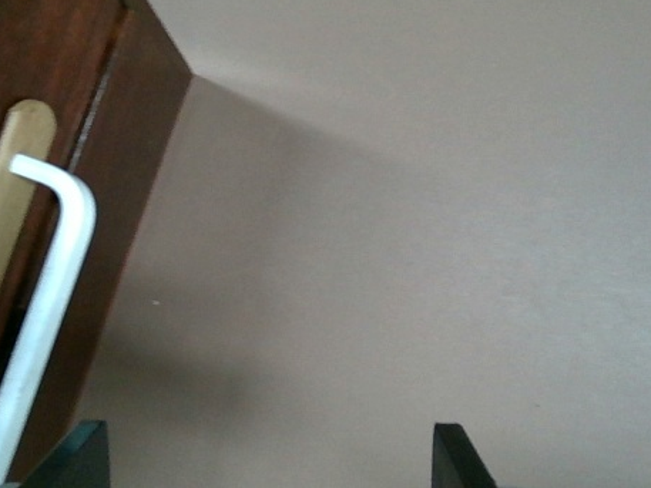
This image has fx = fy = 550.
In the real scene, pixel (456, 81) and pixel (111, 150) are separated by 22 centimetres, point to point.
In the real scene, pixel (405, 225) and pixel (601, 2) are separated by 19 centimetres, point to point.
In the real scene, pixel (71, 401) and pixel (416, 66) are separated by 30 centimetres, point to point.
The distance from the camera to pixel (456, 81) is 36 centimetres.
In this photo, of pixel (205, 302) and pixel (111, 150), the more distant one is pixel (205, 302).
